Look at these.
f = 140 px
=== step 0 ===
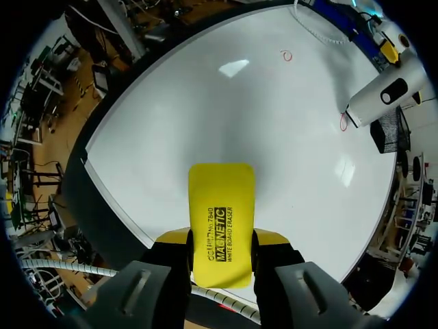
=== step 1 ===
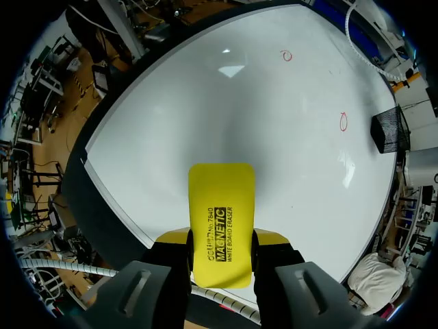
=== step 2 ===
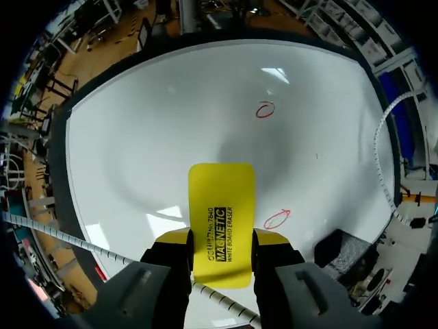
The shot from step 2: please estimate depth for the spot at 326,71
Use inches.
Somewhere near 7.9 in.
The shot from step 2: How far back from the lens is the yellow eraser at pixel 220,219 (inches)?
3.5 in or so.
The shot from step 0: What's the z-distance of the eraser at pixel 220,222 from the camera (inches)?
3.8 in.
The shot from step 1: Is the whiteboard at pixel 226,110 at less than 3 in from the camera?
No
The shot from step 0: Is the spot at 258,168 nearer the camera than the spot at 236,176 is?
No
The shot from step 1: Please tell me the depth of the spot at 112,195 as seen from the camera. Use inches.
I'd estimate 6.5 in.
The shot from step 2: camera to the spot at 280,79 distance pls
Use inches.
Roughly 7.5 in from the viewpoint.
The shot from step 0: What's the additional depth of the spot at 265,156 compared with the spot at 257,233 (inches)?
The spot at 265,156 is farther by 3.2 in.
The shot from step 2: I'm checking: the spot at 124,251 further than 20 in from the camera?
No
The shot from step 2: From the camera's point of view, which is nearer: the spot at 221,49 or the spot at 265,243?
Pretty sure it's the spot at 265,243.
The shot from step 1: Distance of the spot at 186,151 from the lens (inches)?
Roughly 6.8 in from the viewpoint.
